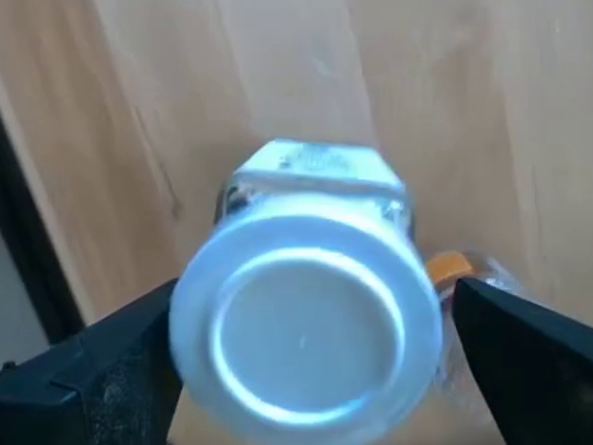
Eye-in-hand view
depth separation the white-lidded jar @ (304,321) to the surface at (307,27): 3.3 in
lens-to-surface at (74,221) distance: 7.4 in
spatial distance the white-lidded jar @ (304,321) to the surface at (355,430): 0.9 in
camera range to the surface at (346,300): 3.0 in
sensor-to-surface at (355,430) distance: 3.1 in
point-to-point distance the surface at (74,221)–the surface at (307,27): 4.8 in
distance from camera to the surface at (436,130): 6.6 in
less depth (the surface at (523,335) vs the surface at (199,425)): the surface at (523,335)
